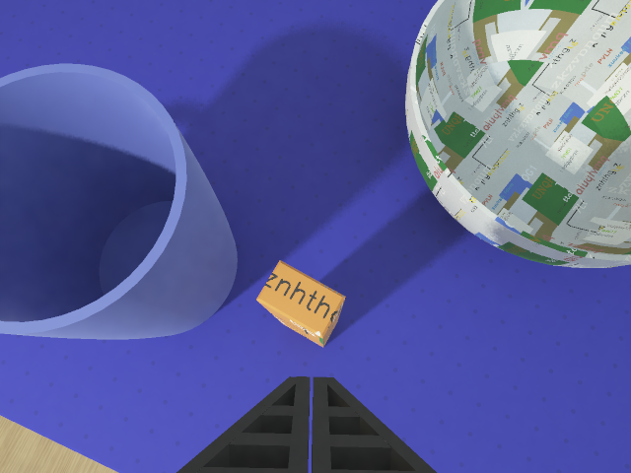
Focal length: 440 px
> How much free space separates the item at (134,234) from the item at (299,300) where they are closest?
0.028 meters
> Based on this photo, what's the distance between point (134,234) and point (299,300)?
0.141 meters
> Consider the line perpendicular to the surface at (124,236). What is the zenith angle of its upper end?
0°
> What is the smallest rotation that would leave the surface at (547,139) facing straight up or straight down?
0°
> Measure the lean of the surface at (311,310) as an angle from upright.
90°
